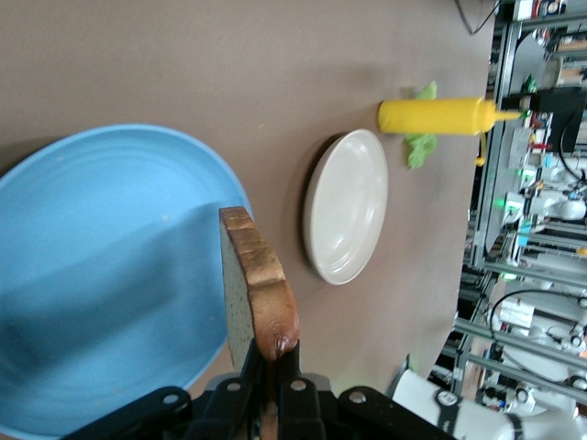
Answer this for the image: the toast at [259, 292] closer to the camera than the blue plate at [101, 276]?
yes

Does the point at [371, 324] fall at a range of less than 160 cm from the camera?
yes

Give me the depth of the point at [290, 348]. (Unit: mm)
Roughly 144 mm from the viewpoint.

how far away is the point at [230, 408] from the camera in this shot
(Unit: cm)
That's 10.3 cm.

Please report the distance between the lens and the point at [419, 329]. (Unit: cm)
The camera is 101.2 cm from the point at [419, 329].

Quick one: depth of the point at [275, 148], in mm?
About 357 mm.

